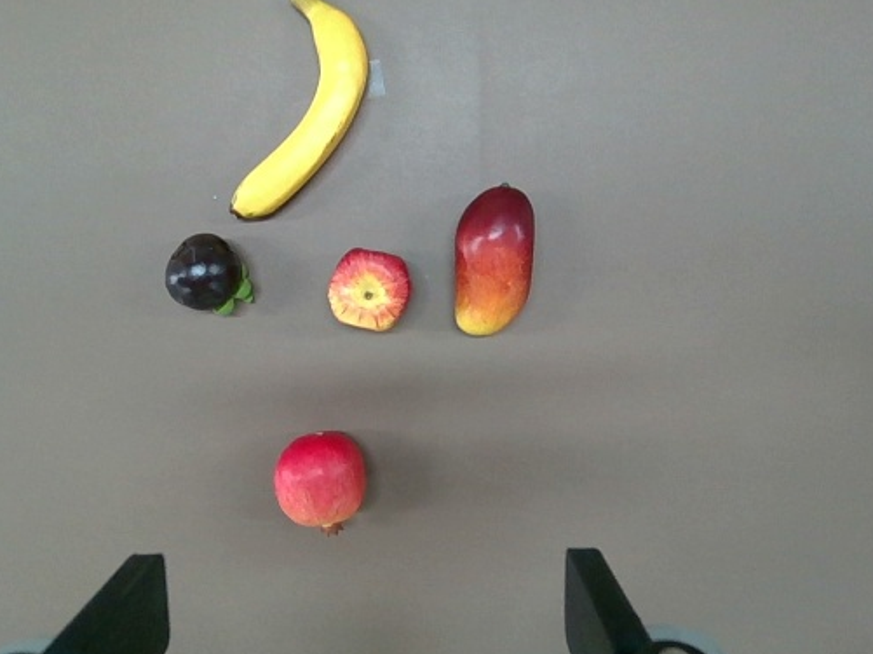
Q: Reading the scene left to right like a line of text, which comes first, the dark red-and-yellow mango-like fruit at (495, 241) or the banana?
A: the banana
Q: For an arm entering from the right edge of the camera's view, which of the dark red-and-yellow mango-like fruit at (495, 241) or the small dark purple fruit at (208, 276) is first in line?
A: the dark red-and-yellow mango-like fruit
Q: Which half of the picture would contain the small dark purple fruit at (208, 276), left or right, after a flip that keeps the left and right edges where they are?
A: left
